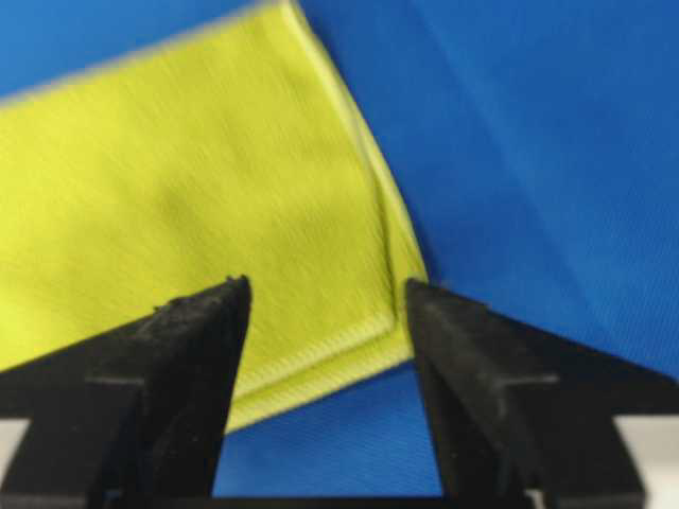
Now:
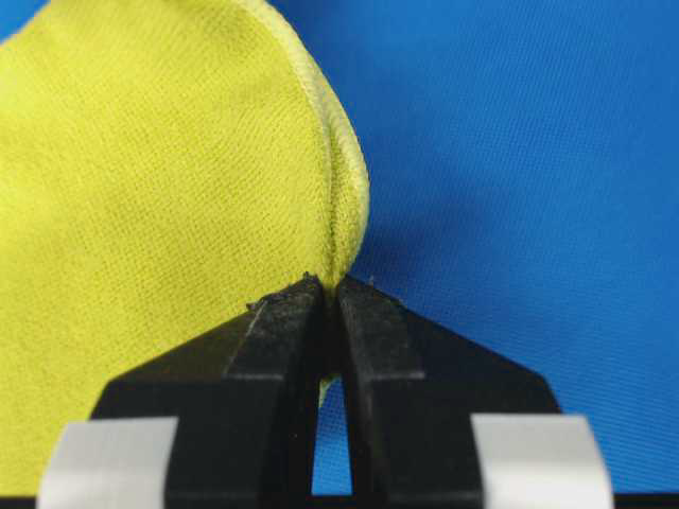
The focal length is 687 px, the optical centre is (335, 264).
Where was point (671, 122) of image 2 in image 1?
out of view
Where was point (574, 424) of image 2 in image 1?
on the gripper
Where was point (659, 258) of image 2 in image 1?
out of view
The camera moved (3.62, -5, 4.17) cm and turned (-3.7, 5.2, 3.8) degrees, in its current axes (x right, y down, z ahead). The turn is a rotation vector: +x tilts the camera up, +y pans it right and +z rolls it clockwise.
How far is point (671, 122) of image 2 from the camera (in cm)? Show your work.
In image 1: out of view, so can't triangulate
Depth by eye ≈ 20.1 cm
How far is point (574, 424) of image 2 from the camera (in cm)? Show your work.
In image 1: it moves with the camera, so can't triangulate
Depth by eye ≈ 7.6 cm
